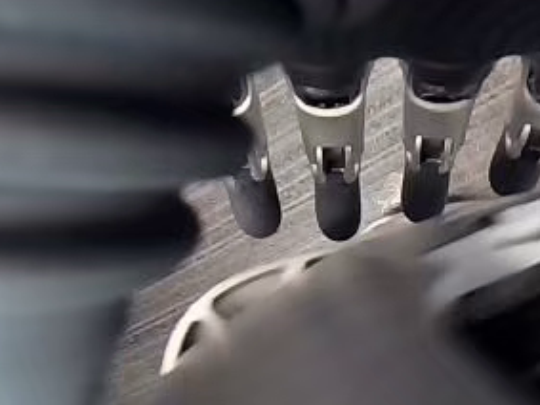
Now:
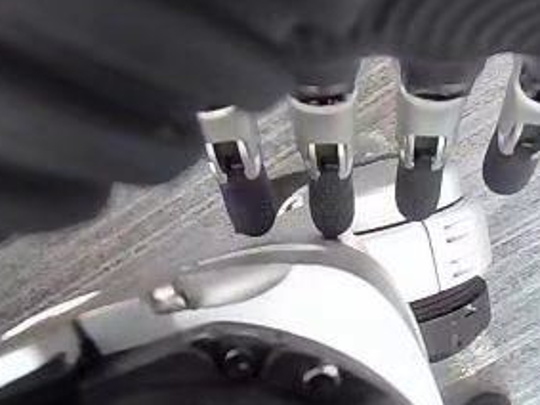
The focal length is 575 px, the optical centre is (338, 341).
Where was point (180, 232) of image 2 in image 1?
[224, 247]
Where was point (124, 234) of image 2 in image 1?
hidden
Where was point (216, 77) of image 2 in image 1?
on the gripper
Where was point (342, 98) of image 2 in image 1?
on the gripper
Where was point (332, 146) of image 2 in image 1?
on the gripper
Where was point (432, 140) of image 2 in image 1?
on the gripper
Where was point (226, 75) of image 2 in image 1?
on the gripper
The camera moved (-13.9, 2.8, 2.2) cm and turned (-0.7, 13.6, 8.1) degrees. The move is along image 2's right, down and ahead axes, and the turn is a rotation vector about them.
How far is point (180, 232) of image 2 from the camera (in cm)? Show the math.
Match in image 1: (224, 247)
Lens distortion: small
Corrected for the turn = (224, 247) rotated by (0.7, -13.6, -8.1) degrees = (58, 260)
Parallax in x = 58 - 180 = -122 px
Pixels from centre = 58 - 338 = -280 px
Depth = (focal length × move right - pixels from centre × move ahead) / parallax = (575 × (-13.9) - (-280) × 2.2) / (-122) = (-7992.5 - (-616)) / (-122) = -7376.5 / (-122) = 60.5 cm
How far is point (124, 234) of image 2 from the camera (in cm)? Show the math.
Match in image 1: hidden, so can't triangulate
Depth by eye ≈ 61.3 cm
